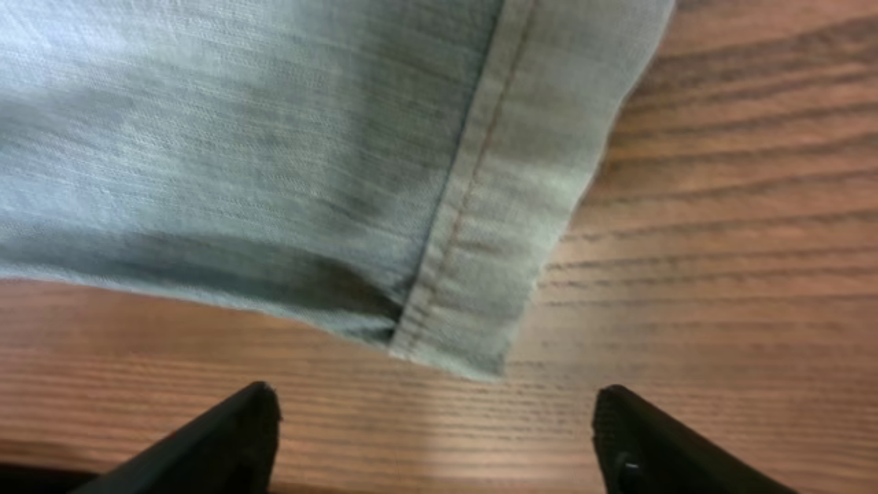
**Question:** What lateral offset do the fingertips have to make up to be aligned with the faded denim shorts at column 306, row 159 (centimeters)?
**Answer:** left: 3.6

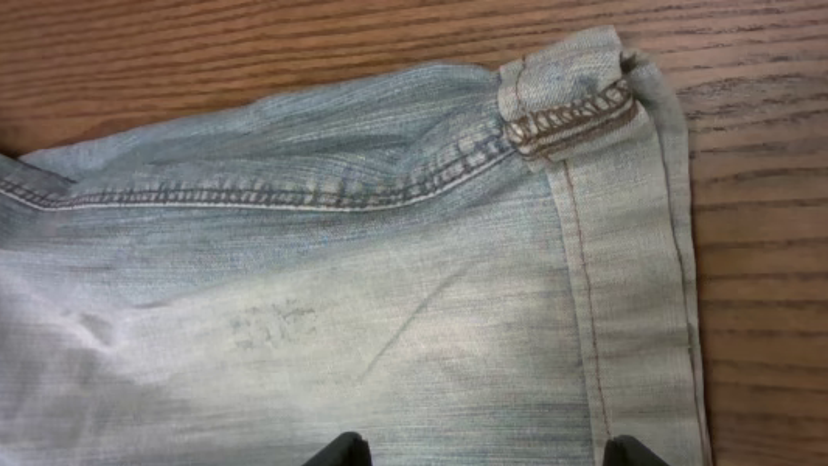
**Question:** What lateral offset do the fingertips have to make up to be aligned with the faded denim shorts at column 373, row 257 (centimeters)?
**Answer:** left: 3.9

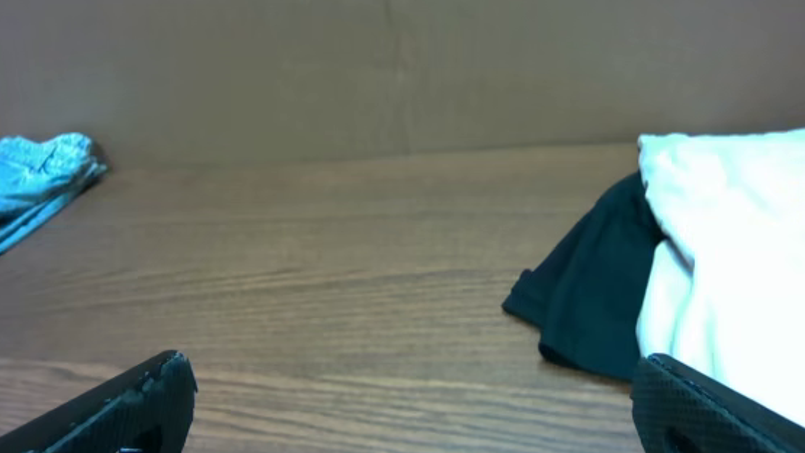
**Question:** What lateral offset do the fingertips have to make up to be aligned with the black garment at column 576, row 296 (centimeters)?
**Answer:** right: 11.6

